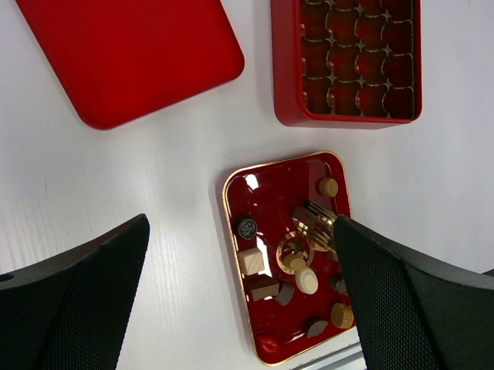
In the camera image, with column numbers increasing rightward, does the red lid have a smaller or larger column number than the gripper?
smaller
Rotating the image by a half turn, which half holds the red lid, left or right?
right
